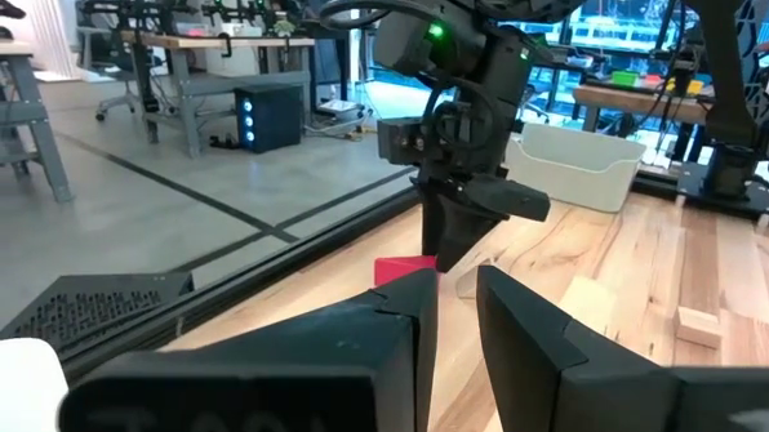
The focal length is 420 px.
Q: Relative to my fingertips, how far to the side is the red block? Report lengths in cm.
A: left: 3.4
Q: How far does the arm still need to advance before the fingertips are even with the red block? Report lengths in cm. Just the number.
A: 24.2
